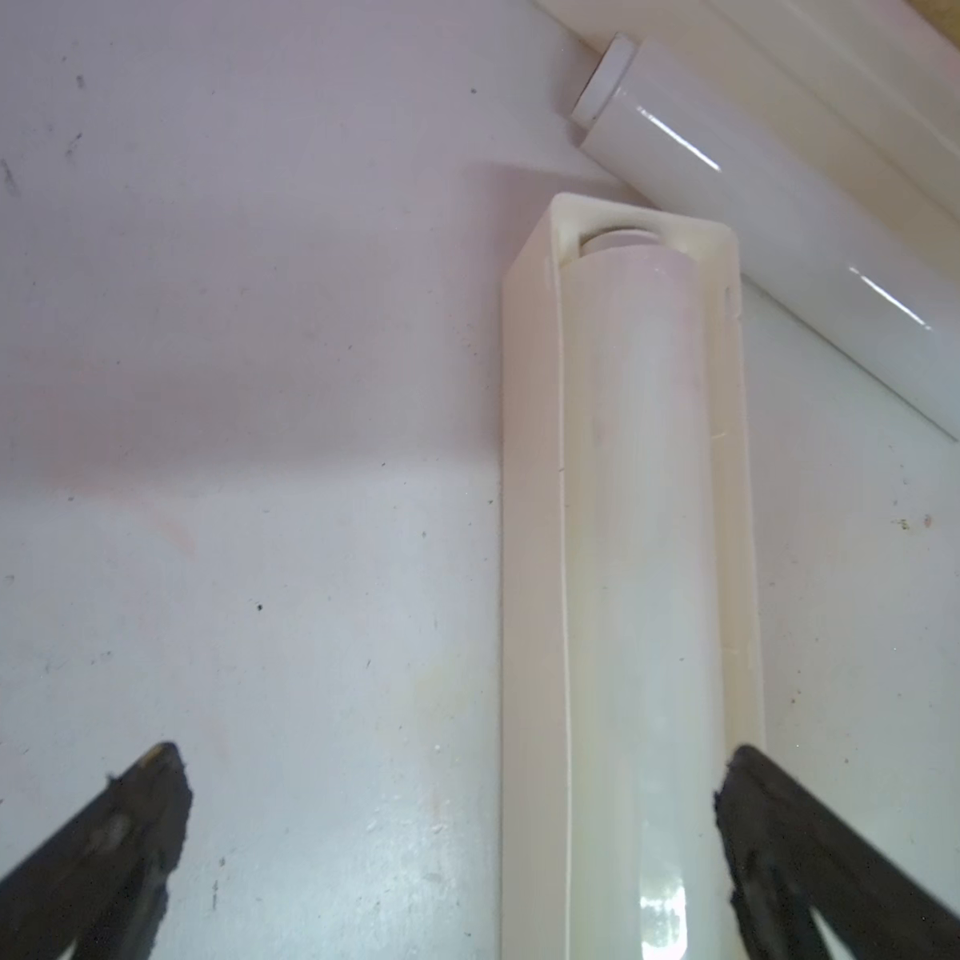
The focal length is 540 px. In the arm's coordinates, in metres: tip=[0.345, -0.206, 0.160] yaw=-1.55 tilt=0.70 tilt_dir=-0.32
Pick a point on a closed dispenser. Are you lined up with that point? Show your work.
Closed dispenser: pixel (906, 126)
Spot straight below the gripper: (354, 658)
Error right in the image ≈ 0.268 m
Error up in the image ≈ 0.246 m
Image right, in the arm's axes = (cos(yaw), sin(yaw)) = (cos(-1.55), sin(-1.55)) = (0.021, -1.000)
Image up, in the arm's axes = (-sin(yaw), cos(yaw)) = (1.000, 0.021)
Move = error right × image right + error up × image up = 0.268 × (0.021, -1.000) + 0.246 × (1.000, 0.021) = (0.252, -0.263) m
Target = tip + move = (0.345, -0.206) + (0.252, -0.263) = (0.597, -0.469) m
Distance to move = √(0.252² + (-0.263)²) = 0.364 m
Lined up (within 0.02 m)? 0.364 ≥ 0.02, so no
